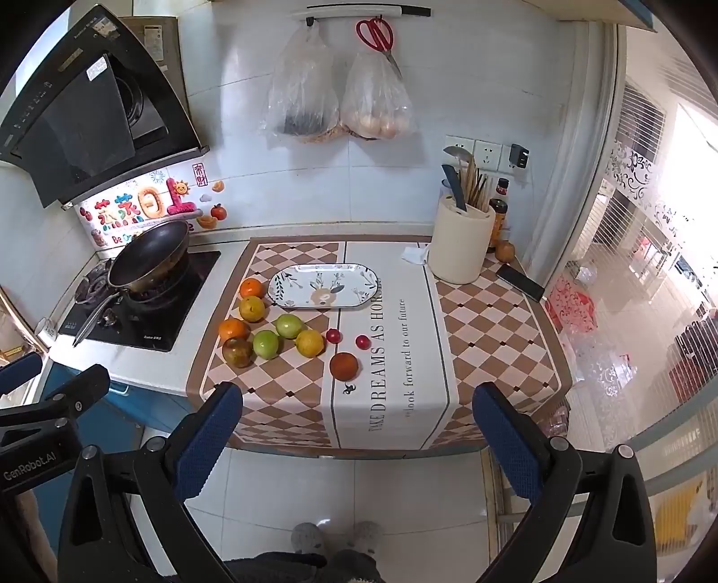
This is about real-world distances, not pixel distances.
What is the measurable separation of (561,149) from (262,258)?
3.146 ft

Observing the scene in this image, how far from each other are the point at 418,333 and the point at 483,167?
1.714ft

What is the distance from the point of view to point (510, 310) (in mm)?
644

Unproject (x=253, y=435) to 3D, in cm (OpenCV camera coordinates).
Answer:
(-27.2, 34.4, 63.4)

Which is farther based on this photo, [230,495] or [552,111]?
[230,495]

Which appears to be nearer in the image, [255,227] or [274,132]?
[274,132]

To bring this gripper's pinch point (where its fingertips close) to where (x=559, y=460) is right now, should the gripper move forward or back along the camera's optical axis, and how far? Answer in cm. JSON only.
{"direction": "back", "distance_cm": 7.4}

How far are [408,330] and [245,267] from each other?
50.5 cm

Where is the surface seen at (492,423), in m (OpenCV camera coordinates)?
(0.050, 0.045, 0.088)

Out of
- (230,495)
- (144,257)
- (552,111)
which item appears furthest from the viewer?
(230,495)

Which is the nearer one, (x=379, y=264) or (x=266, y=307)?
(x=266, y=307)

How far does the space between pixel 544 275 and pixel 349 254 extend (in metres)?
0.639

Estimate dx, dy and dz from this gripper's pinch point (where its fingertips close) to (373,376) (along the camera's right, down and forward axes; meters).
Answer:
(0.031, 0.106, 0.406)

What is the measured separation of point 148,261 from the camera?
0.707 meters

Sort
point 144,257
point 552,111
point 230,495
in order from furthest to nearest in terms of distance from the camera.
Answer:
point 230,495, point 144,257, point 552,111

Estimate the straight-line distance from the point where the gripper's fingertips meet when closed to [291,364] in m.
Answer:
0.456

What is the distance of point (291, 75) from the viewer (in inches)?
17.08

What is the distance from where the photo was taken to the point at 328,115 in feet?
1.775

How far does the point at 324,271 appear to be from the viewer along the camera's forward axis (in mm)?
732

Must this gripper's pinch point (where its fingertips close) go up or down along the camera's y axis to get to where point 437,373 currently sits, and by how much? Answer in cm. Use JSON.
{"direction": "down", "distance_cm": 10.4}

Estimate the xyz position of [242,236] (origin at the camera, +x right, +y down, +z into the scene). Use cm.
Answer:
(-38.9, -23.2, 86.7)

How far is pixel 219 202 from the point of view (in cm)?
77.5

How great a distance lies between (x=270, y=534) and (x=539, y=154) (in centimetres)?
171.9

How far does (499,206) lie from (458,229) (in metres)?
0.216

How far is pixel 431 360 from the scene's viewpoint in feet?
1.824

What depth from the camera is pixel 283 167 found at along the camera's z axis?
0.705 metres

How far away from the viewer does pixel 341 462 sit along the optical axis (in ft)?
3.541
